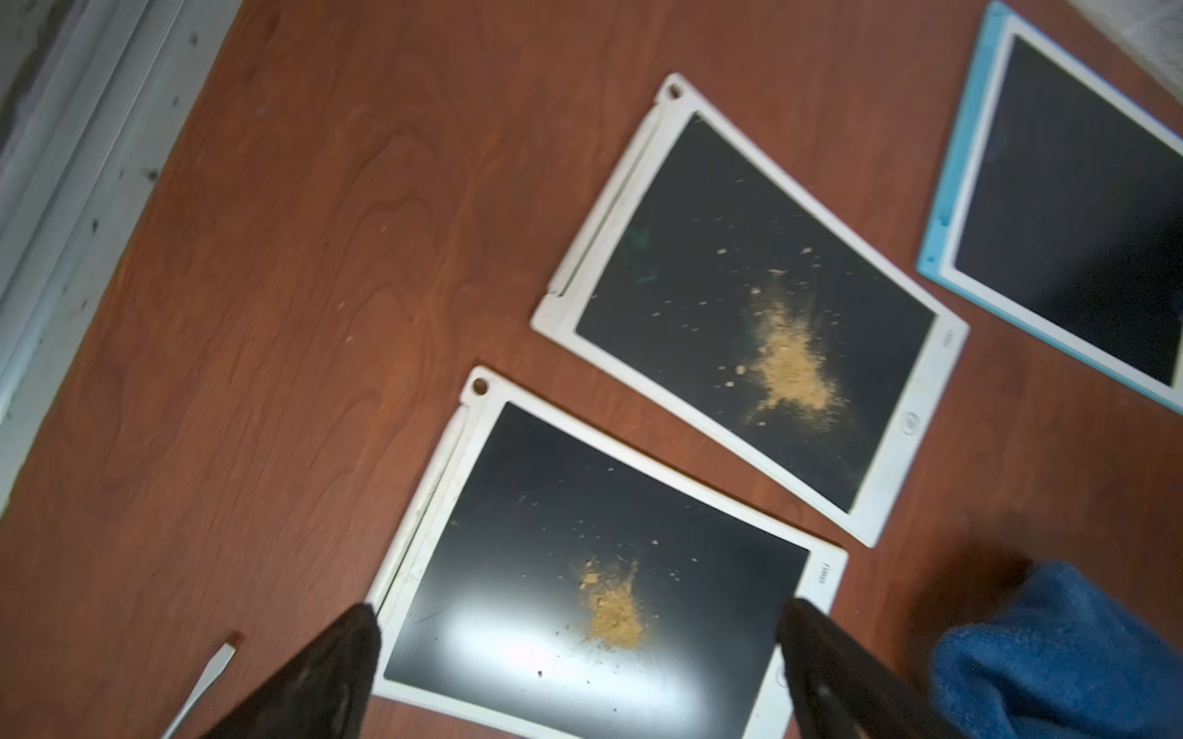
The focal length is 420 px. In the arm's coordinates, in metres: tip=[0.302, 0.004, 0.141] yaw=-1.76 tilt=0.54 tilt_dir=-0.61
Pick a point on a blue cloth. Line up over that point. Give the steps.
Blue cloth: at (1066, 670)
Spot straight below the gripper: (525, 488)
Gap right in the picture ≈ 0.298 m
Gap up in the picture ≈ -0.101 m
Picture right, in the arm's axes = (cos(yaw), sin(yaw)) = (cos(-1.76), sin(-1.76)) = (-0.188, -0.982)
Picture up, in the arm's axes = (-sin(yaw), cos(yaw)) = (0.982, -0.188)
Move = gap right × picture right + gap up × picture up = 0.298 × (-0.188, -0.982) + (-0.101) × (0.982, -0.188) = (-0.155, -0.274) m
Target = tip + move = (0.302, 0.004) + (-0.155, -0.274) = (0.147, -0.270) m
Length of the move = √((-0.155)² + (-0.274)²) = 0.315 m
Lined up before the move (within 0.02 m)? 0.315 ≥ 0.02, so no
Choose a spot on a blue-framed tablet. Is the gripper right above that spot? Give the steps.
Blue-framed tablet: at (1053, 237)
Spot straight below the gripper: (525, 488)
Gap right in the picture ≈ 0.385 m
Gap up in the picture ≈ 0.152 m
Picture right, in the arm's axes = (cos(yaw), sin(yaw)) = (cos(-1.76), sin(-1.76)) = (-0.188, -0.982)
Picture up, in the arm's axes = (-sin(yaw), cos(yaw)) = (0.982, -0.188)
Move = gap right × picture right + gap up × picture up = 0.385 × (-0.188, -0.982) + 0.152 × (0.982, -0.188) = (0.077, -0.407) m
Target = tip + move = (0.302, 0.004) + (0.077, -0.407) = (0.379, -0.403) m
Length of the move = √(0.077² + (-0.407)²) = 0.414 m
Lined up (within 0.02 m)? 0.414 ≥ 0.02, so no
